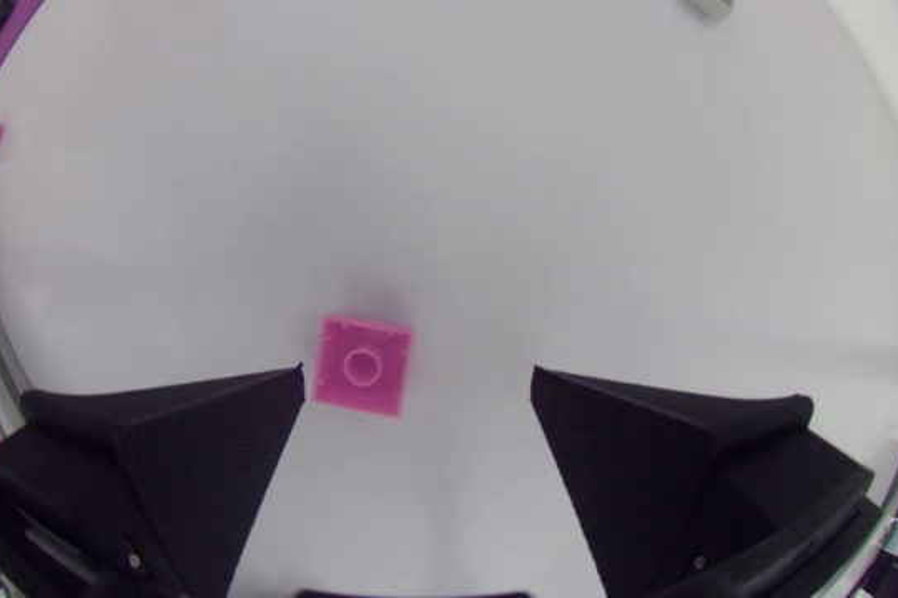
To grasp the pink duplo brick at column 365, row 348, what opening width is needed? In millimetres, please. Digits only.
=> 30
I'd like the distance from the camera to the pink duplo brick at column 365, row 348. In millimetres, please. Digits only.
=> 125
